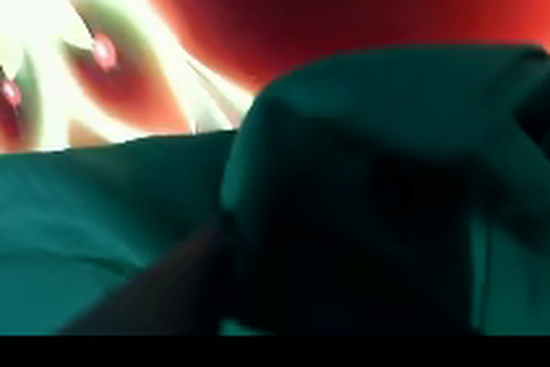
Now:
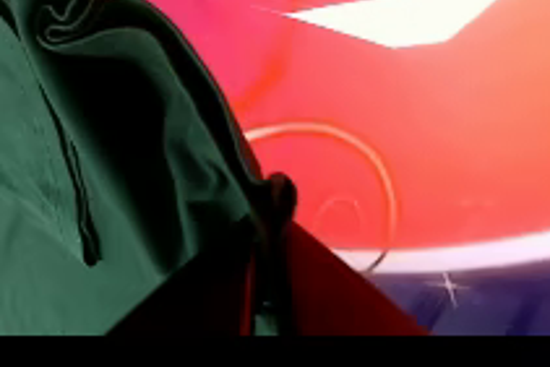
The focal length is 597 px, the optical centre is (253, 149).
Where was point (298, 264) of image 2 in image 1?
on the gripper
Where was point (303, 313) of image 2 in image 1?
on the gripper
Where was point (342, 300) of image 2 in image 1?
on the gripper
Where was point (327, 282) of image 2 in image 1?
on the gripper
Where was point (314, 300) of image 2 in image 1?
on the gripper
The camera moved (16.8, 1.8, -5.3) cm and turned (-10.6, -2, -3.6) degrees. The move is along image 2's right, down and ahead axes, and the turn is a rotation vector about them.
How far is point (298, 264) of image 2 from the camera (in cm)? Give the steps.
In image 1: it moves with the camera, so can't triangulate
Depth ≈ 12.9 cm
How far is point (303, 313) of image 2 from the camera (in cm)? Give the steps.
In image 1: it moves with the camera, so can't triangulate
Depth ≈ 11.2 cm
